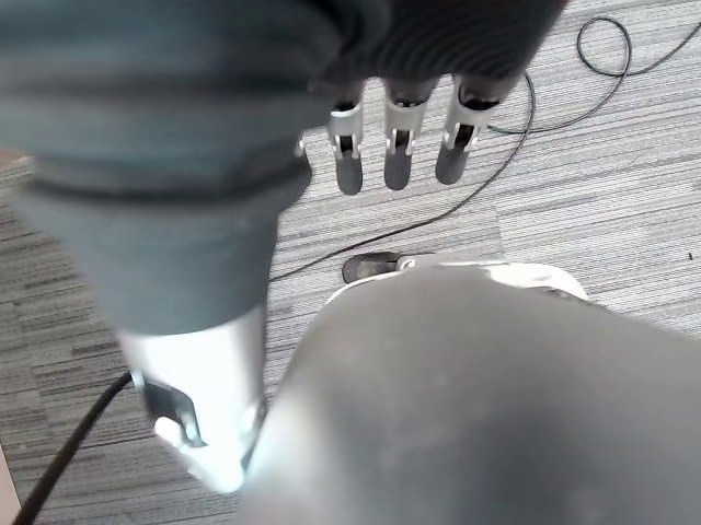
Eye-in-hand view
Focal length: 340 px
[request] Between the surface at x=225, y=418 and the surface at x=346, y=150, which is at greater depth?
[reply] The surface at x=346, y=150.
[request] Does the surface at x=605, y=162 appear deeper in the image than the surface at x=447, y=153? Return a boolean.
[reply] True
[request] Which is the more faraway one, the surface at x=467, y=361 or the surface at x=41, y=260?
[reply] The surface at x=41, y=260.
[request] distance between the surface at x=447, y=153 and the surface at x=346, y=150 in centimeters?
[reply] Approx. 4.9 centimetres.
